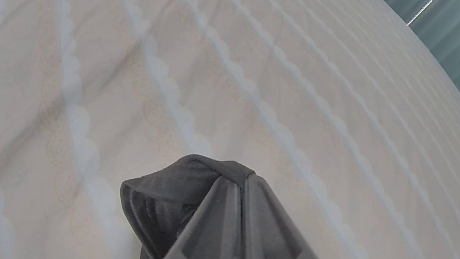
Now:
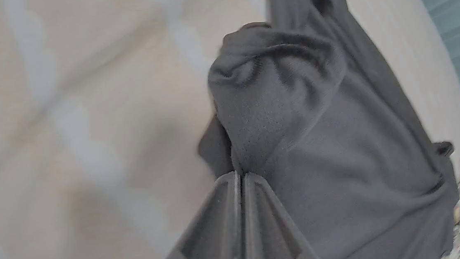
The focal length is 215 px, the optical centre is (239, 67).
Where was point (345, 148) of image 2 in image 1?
out of view
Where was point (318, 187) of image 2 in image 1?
out of view
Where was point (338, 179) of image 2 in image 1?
out of view
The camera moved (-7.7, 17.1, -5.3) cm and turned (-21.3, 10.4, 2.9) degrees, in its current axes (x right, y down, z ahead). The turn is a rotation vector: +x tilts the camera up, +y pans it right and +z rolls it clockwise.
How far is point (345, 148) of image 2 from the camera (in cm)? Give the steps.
Same point in image 1: out of view, so can't triangulate
Estimated depth: about 15.4 cm
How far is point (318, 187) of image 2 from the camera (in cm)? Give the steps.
Same point in image 1: out of view, so can't triangulate
Estimated depth: about 13.1 cm
